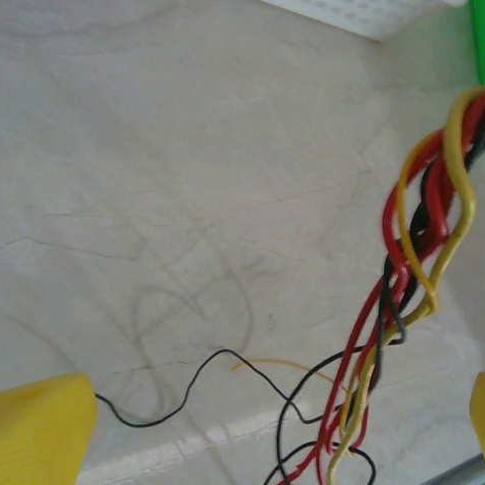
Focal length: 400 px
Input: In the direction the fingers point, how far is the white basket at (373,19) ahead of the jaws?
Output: About 30.5 cm, forward only.
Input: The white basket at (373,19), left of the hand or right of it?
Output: Right, I think.
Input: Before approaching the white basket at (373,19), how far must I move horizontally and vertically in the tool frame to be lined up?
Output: You'd move 7.8 cm to the right and 9.6 cm up.
